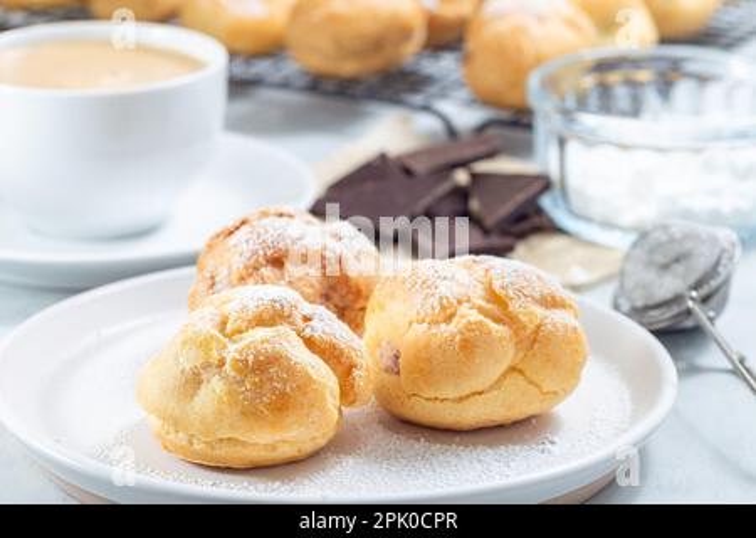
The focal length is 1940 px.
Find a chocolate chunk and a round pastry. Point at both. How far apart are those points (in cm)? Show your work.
Chocolate chunk: pixel (378, 192), depth ~ 71.6 cm
Round pastry: pixel (254, 380), depth ~ 47.8 cm
Offset across the image ~ 6.4 cm
Depth offset = 71.6 - 47.8 = 23.8 cm
Distance = sqrt(offset across the image**2 + depth offset**2) = sqrt(6.4**2 + 23.8**2) = 24.6 cm
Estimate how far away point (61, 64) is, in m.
0.685
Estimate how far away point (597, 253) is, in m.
0.679
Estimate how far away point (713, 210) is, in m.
0.681
